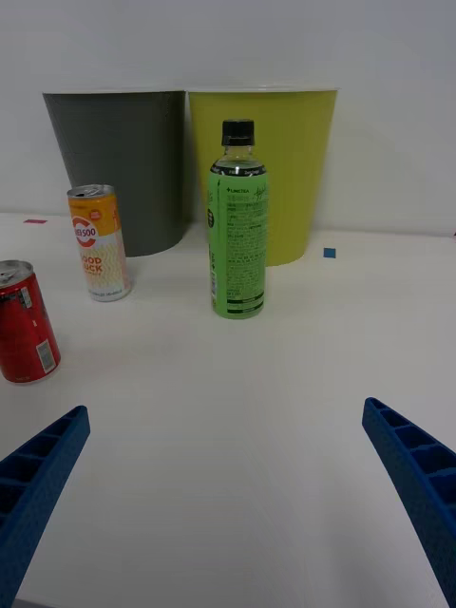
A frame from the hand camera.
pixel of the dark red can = <26, 321>
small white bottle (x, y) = not found
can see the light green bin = yes
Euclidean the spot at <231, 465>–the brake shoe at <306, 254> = not in this picture
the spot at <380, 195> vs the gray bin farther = the spot at <380, 195>
